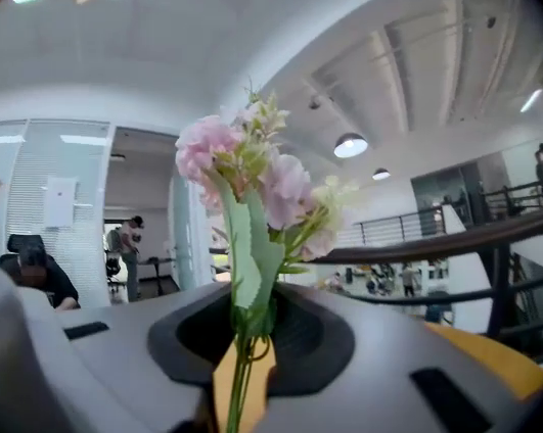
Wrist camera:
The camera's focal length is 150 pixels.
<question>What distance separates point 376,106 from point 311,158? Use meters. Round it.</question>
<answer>2.41</answer>
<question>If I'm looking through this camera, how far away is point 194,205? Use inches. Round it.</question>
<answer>58</answer>
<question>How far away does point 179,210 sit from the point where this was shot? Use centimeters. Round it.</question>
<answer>175</answer>
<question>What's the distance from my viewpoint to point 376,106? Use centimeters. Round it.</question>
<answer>276</answer>
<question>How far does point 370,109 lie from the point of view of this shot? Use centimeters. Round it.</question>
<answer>288</answer>
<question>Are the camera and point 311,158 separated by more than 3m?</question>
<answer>yep</answer>
